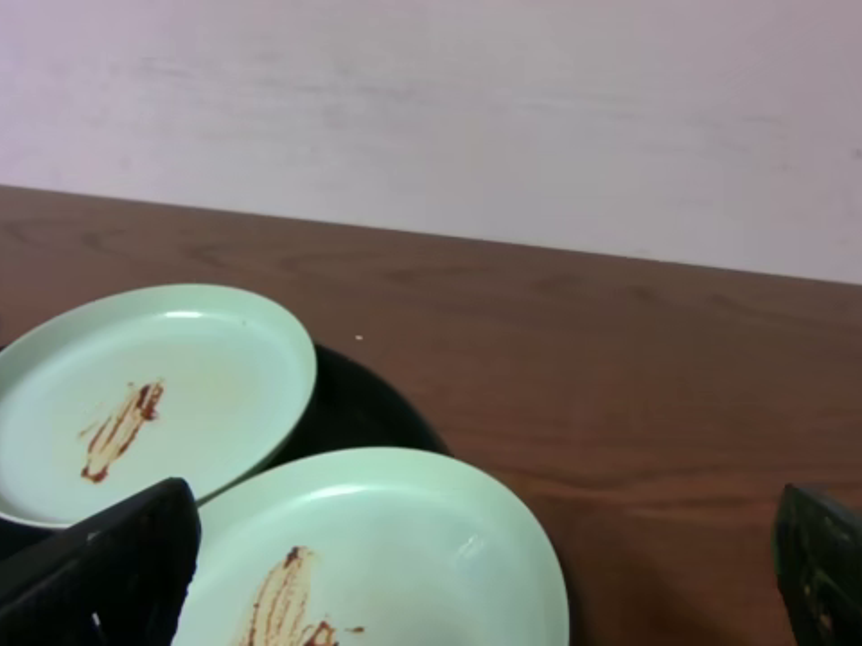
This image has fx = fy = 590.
you're the gripper. is the tray seen at (358, 415) less than 20 cm from your fingertips? Answer yes or no.
Answer:
No
you're the gripper. is the plate seen at (149, 392) less than 70 cm from your fingertips? Answer yes or no.
Answer:
Yes
